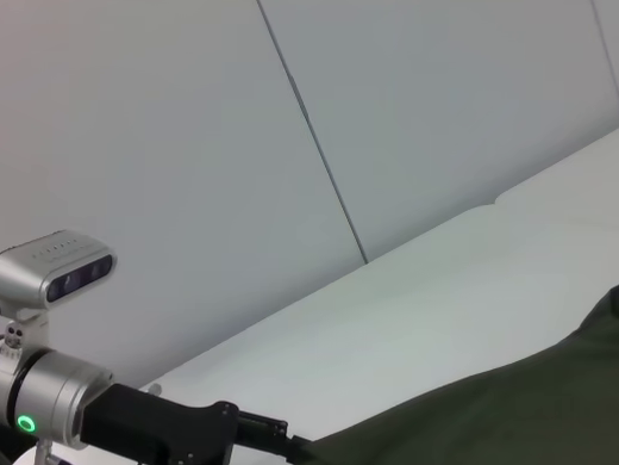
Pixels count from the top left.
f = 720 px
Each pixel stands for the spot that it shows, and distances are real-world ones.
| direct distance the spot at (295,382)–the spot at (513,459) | 26.2 cm |
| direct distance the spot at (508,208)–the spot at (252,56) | 33.1 cm |
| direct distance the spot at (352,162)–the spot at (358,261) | 12.0 cm |
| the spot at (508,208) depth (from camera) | 81.4 cm |
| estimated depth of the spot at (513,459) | 42.0 cm |
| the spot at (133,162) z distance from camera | 78.0 cm |
